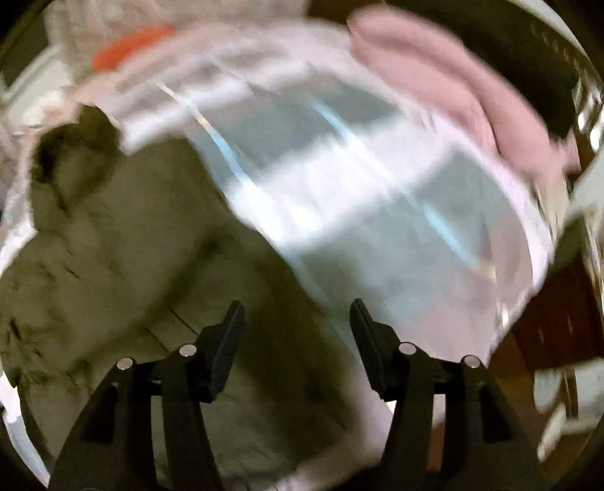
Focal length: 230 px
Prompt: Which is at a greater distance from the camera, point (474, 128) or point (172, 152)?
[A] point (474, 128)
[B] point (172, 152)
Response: [A]

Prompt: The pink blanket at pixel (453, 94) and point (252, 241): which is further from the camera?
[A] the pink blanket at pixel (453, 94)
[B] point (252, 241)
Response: [A]

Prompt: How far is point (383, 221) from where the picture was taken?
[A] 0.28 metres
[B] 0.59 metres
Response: [A]

